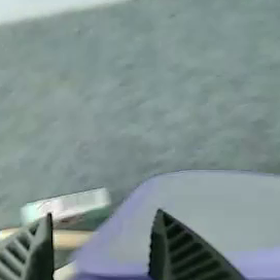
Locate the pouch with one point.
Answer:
[247, 224]

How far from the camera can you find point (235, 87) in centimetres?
44.2

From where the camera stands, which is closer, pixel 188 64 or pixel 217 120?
pixel 217 120

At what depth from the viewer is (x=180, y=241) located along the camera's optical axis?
0.118 metres

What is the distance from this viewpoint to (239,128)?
0.409m

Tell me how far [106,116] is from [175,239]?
0.284m

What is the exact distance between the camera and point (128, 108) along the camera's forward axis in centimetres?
40.6

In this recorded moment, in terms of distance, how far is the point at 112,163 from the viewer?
1.201 ft

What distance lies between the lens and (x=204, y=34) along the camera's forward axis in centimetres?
48.6

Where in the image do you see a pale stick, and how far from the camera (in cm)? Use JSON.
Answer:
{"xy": [67, 239], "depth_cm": 31.2}

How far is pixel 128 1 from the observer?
1.660ft

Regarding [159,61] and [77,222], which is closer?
[77,222]

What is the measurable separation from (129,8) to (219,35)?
0.323 ft

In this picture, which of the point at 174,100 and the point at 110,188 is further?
the point at 174,100

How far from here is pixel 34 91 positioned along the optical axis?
404 millimetres

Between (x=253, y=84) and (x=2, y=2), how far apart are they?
25.1 cm

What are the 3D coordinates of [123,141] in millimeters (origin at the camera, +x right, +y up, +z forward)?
(-14, -1, 382)

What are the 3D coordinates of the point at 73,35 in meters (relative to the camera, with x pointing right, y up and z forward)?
(-0.066, 0.103, 0.458)

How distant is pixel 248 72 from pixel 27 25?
22.1 centimetres
